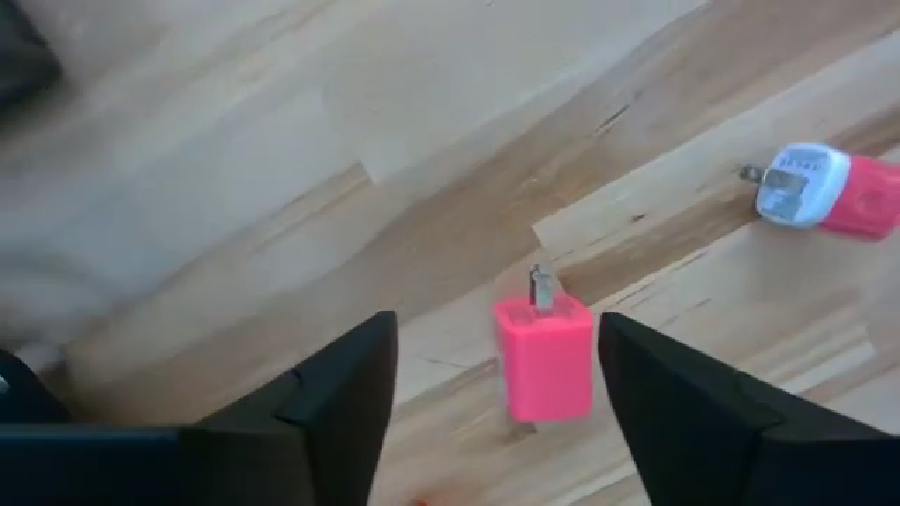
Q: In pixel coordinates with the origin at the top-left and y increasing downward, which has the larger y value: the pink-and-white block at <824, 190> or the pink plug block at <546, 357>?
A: the pink plug block
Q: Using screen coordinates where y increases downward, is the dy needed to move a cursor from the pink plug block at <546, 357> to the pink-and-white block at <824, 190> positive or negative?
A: negative
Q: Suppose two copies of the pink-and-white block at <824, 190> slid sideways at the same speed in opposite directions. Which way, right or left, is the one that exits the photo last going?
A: left
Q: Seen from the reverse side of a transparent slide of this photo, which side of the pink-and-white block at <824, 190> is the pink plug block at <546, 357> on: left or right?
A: right
